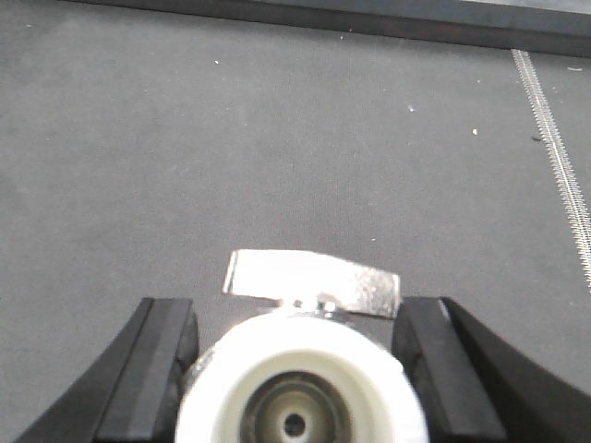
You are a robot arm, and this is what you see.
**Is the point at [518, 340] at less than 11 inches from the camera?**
nope

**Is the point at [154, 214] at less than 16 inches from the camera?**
nope

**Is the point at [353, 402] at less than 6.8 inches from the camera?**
yep

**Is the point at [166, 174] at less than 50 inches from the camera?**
yep

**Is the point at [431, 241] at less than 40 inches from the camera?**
yep

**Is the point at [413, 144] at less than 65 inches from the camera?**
yep

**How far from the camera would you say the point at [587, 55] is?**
around 33 inches

